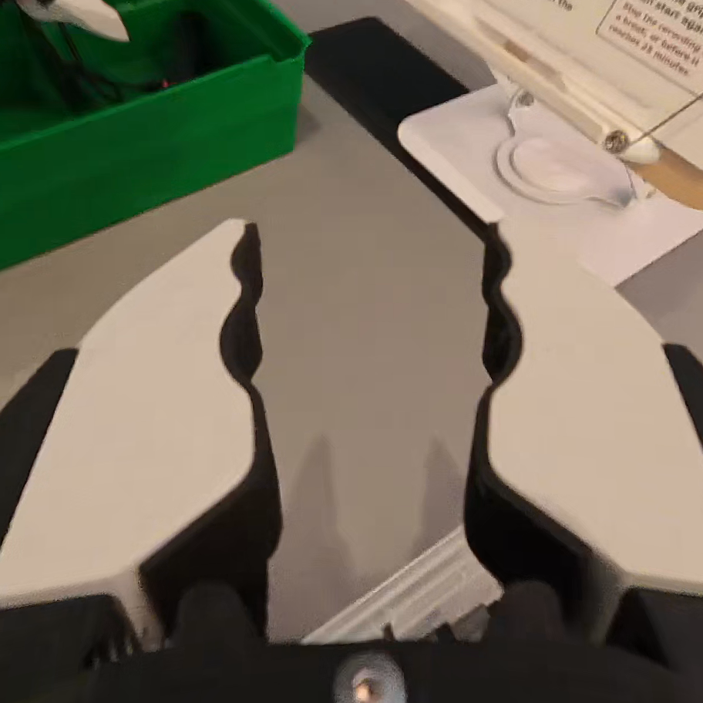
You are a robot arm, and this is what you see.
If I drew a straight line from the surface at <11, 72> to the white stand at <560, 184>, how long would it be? approx. 458 millimetres
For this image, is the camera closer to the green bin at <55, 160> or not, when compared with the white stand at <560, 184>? yes
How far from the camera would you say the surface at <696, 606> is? approx. 63 millimetres
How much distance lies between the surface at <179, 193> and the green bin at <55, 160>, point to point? approx. 102 millimetres
